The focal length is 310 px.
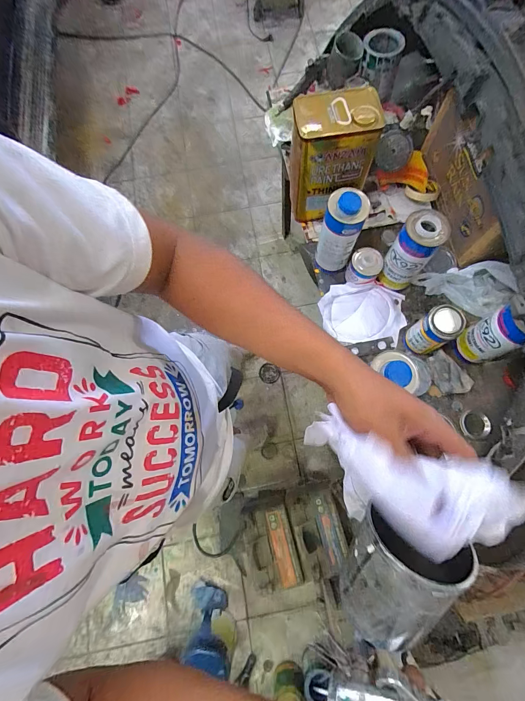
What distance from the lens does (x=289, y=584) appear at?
104.6cm

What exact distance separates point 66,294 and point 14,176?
79 mm

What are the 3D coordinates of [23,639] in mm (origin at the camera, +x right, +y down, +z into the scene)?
(-149, 182, 208)

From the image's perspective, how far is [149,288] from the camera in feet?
1.095

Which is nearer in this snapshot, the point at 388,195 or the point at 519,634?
the point at 388,195

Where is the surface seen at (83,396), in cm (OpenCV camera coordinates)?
(-13.3, 3.4, 24.2)

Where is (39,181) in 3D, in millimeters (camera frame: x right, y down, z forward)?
(-145, -111, 210)

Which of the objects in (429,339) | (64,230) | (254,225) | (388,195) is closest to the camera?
(64,230)

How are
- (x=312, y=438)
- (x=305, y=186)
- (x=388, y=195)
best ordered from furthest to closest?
(x=388, y=195) > (x=305, y=186) > (x=312, y=438)

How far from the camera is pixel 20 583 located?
20.3 cm

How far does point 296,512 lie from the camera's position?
1.090 meters

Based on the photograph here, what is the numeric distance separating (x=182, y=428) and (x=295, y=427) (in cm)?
110.0

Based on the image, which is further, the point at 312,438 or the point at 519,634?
the point at 519,634

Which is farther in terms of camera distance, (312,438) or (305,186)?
(305,186)

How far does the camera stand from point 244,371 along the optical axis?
1.454 m

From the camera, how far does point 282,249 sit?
5.368 feet

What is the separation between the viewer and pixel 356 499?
294mm

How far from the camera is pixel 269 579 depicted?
1057mm

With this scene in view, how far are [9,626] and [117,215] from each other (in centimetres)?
28.8

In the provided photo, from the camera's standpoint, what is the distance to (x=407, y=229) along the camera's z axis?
0.588 m

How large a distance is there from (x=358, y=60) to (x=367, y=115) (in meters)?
0.425

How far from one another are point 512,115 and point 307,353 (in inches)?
27.32

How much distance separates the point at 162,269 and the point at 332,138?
1.625ft
